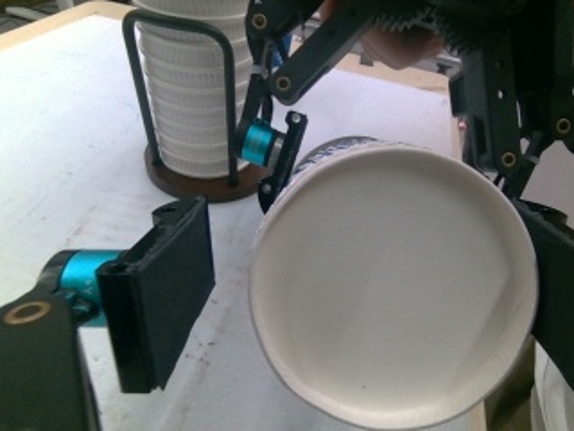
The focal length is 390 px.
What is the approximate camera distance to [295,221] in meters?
0.080

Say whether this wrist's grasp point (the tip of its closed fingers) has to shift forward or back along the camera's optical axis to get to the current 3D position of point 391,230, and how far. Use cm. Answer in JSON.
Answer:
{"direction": "back", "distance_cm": 3.3}

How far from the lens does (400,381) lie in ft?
0.268

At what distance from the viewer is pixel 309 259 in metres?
0.081

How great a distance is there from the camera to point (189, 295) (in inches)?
3.58

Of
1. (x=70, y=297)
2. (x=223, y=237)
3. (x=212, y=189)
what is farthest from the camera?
(x=212, y=189)

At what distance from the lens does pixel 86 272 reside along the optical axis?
0.078m

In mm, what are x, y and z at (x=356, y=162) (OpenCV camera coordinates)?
(14, -10, 77)

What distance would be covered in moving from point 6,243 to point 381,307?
0.888 ft

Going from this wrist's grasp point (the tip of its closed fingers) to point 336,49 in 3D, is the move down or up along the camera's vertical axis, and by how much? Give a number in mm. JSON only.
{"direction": "up", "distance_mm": 64}

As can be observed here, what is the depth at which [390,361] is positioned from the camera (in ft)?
0.268

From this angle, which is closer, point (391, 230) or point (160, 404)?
point (391, 230)

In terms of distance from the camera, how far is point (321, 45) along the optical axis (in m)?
0.133

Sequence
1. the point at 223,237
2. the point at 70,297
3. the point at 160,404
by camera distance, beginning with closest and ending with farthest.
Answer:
the point at 70,297
the point at 160,404
the point at 223,237

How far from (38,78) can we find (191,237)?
43.0cm

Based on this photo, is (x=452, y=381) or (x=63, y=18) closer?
(x=452, y=381)

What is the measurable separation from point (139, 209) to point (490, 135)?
243mm

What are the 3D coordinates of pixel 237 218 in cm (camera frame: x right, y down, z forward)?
(-3.6, 0.2, 29.5)

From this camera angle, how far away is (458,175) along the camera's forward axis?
7.5 cm

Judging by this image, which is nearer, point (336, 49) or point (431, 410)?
point (431, 410)

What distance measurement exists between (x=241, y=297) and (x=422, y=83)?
40.6cm

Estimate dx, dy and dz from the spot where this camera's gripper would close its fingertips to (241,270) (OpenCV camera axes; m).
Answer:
(-0.048, 0.029, 0.148)

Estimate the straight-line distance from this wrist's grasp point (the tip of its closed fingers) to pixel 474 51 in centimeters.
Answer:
8.4

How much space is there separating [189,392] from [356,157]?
174 millimetres

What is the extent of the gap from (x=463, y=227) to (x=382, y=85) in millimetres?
456

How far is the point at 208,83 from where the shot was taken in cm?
25.5

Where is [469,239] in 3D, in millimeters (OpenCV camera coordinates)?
(38, 5, 79)
